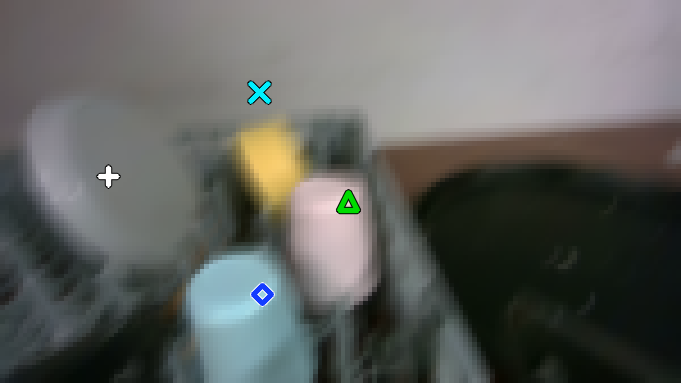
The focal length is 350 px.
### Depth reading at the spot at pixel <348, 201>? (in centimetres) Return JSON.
{"value_cm": 23.8}

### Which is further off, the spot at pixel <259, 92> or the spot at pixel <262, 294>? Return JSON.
{"value": "spot at pixel <259, 92>"}

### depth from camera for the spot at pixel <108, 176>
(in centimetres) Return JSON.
{"value_cm": 26.7}

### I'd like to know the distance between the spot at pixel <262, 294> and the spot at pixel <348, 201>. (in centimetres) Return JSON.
{"value_cm": 8.6}

